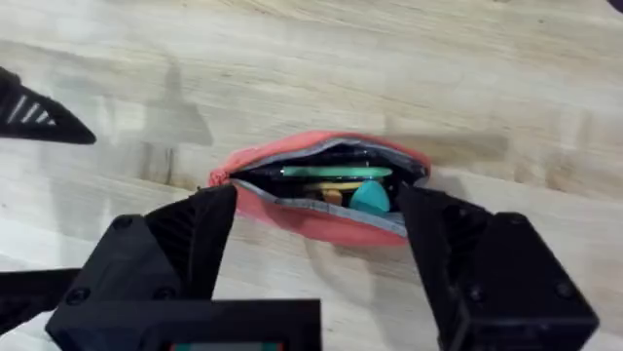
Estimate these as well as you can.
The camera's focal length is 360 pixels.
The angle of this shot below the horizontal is 83°.
